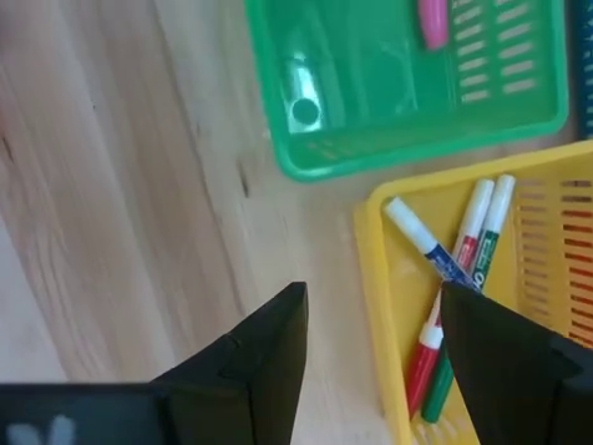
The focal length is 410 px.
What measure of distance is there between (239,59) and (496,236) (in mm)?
149

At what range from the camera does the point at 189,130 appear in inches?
6.91

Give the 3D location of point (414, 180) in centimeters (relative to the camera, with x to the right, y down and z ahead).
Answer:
(4.1, -1.5, 13.6)

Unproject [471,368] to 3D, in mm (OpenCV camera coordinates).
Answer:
(38, 31, 83)

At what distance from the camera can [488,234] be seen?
0.197 metres

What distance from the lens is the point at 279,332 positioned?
0.250 ft

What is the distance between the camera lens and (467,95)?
7.20 inches

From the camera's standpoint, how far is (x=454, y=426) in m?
0.205

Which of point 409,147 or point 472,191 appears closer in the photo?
point 409,147

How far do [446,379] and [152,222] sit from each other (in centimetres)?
16.2

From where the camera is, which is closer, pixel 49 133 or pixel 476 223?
pixel 49 133

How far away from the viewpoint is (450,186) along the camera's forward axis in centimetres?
19.8

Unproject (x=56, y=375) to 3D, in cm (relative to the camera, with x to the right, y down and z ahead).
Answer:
(-10.1, 6.5, 18.0)

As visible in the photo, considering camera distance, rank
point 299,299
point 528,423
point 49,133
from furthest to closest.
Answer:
point 49,133 → point 299,299 → point 528,423

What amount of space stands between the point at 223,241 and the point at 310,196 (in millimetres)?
44

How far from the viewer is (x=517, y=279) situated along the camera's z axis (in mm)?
211

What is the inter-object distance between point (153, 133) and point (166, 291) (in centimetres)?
6.7

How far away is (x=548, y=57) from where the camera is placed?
0.464 ft

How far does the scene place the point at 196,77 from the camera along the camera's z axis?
173 mm

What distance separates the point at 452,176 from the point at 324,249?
0.248 ft

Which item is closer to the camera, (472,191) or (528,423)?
(528,423)

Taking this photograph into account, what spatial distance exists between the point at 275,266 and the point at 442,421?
0.123 metres

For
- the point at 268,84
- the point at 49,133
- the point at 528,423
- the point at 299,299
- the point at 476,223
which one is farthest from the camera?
the point at 476,223
